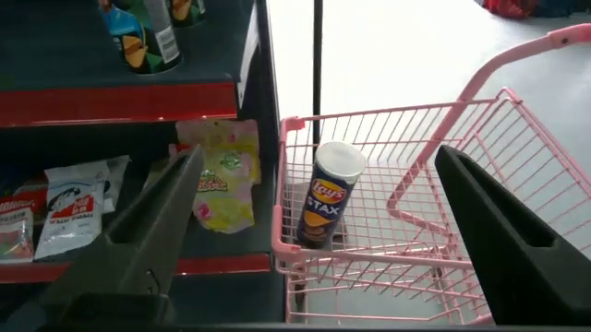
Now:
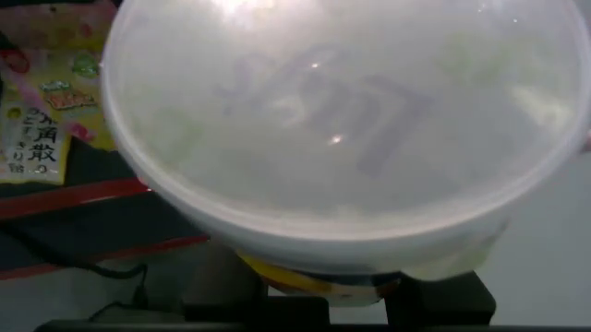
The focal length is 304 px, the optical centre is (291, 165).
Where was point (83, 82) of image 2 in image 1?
[226, 172]
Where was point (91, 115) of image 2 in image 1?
[218, 198]
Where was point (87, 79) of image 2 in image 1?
[229, 170]
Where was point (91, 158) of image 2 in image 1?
[200, 236]
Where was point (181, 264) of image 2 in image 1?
out of view
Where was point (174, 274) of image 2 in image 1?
out of view
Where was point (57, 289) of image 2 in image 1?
out of view
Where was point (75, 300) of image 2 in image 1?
out of view
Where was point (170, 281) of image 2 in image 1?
out of view
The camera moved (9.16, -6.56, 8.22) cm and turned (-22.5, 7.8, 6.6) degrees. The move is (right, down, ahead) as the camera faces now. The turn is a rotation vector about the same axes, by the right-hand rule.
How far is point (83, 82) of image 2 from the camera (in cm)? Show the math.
Same point in image 1: (226, 172)
Lens distortion: small
With the camera's turn undone = (226, 172) rotated by (22.5, -7.8, -6.6) degrees = (169, 56)
Shift in x = 169 − 83 = 86 px
Pixels from centre = 169 − 291 = -122 px
Depth = (focal length × move right − pixels from centre × move ahead) ÷ shift = (304 × 9.16 − (-122) × 8.22) ÷ 86 = (2784.64 − (-1002.84)) ÷ 86 = 3787.48 ÷ 86 = 44.0 cm
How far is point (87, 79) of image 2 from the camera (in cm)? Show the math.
Same point in image 1: (229, 170)
Lens distortion: small
With the camera's turn undone = (229, 170) rotated by (22.5, -7.8, -6.6) degrees = (171, 54)
Shift in x = 171 − 87 = 84 px
Pixels from centre = 171 − 291 = -120 px
Depth = (focal length × move right − pixels from centre × move ahead) ÷ shift = (304 × 9.16 − (-120) × 8.22) ÷ 84 = (2784.64 − (-986.4)) ÷ 84 = 3771.04 ÷ 84 = 44.9 cm
